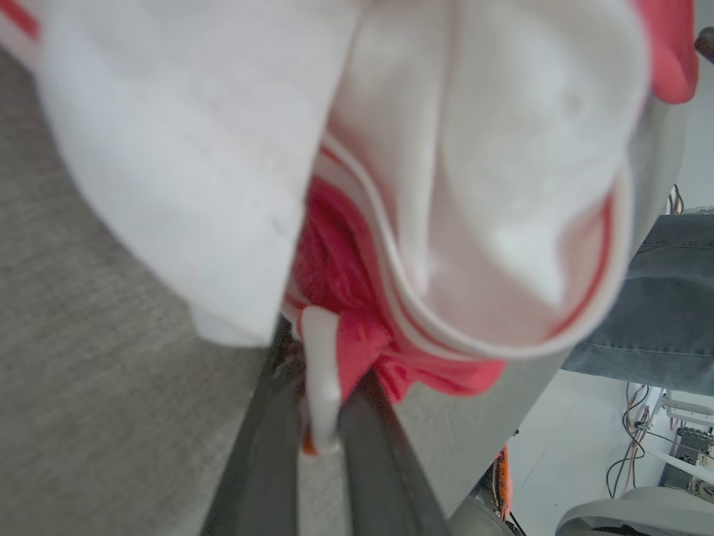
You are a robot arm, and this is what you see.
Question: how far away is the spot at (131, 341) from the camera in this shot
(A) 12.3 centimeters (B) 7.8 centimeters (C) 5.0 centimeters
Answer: B

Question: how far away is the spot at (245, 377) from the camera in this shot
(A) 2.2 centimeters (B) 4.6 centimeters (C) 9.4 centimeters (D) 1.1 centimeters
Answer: C

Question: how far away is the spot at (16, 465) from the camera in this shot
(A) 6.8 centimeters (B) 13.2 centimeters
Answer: A

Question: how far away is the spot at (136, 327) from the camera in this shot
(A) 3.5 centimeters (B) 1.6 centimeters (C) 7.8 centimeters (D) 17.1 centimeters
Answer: C

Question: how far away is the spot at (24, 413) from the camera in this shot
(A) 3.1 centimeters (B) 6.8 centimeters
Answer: B

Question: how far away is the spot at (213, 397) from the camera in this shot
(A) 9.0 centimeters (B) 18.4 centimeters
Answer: A

